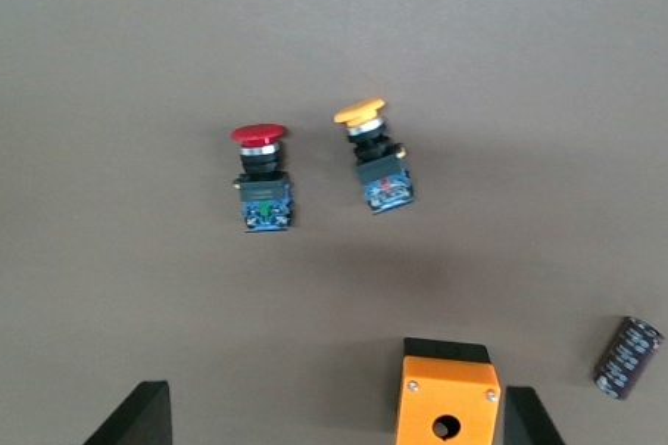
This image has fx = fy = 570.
right or left: where does the small black cylinder have to go to get to the orange box near x=446, y=428?
(A) right (B) left
Answer:
B
To be placed on the small black cylinder, does the orange box near x=446, y=428 have to go down or up in the frame?
(A) down (B) up
Answer:
B
